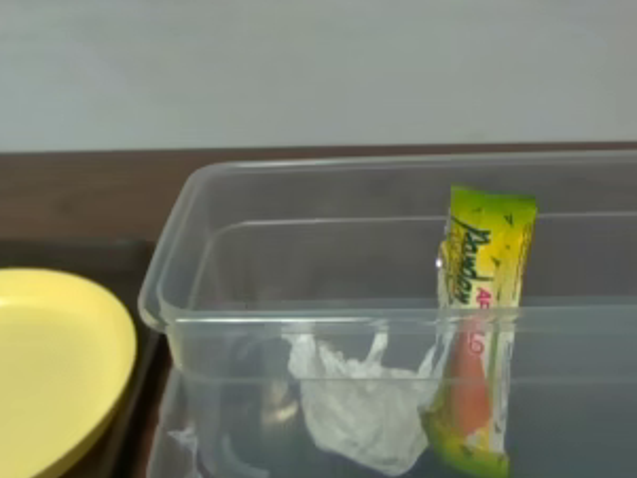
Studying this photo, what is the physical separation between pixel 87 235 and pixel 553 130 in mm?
399

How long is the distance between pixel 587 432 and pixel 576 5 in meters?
0.399

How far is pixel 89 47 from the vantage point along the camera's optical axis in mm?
583

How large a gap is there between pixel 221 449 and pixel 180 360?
0.051m

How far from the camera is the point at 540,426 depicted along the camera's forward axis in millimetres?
267

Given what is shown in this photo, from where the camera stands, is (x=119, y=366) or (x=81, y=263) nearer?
(x=119, y=366)

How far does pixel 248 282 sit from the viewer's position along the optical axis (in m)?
0.372

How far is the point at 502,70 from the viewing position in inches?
22.76

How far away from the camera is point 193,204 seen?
313mm

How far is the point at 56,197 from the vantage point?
55.3cm

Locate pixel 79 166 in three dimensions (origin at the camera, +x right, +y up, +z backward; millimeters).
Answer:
(-211, 65, -601)

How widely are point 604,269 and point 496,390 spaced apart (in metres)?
0.150

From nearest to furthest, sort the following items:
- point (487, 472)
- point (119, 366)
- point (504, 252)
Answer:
point (487, 472), point (504, 252), point (119, 366)

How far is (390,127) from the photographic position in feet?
1.994

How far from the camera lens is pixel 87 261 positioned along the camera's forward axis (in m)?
0.455

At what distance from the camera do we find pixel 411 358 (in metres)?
0.250

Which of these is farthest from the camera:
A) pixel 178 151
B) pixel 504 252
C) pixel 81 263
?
pixel 178 151

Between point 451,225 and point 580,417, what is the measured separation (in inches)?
4.30

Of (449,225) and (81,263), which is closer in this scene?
(449,225)

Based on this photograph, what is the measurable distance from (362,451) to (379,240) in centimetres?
12.2

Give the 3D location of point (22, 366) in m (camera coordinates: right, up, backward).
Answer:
(-0.159, -0.069, -0.366)

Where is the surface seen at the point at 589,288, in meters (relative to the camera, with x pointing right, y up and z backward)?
(0.149, -0.027, -0.379)
